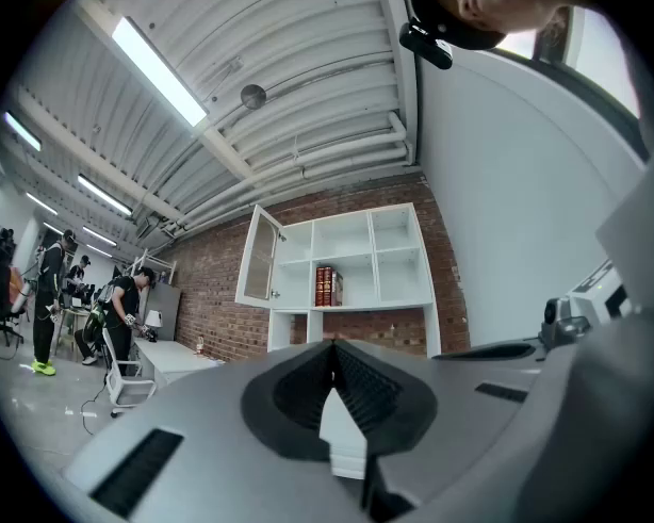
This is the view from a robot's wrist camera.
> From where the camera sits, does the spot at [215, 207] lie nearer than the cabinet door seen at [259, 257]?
no
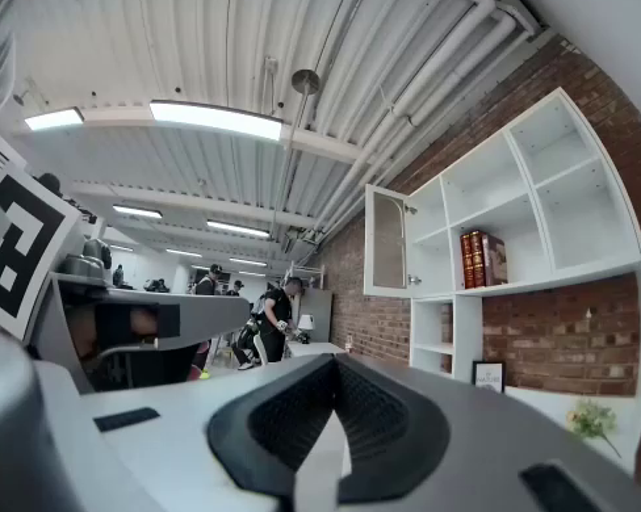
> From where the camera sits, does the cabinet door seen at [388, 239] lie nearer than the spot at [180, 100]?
yes
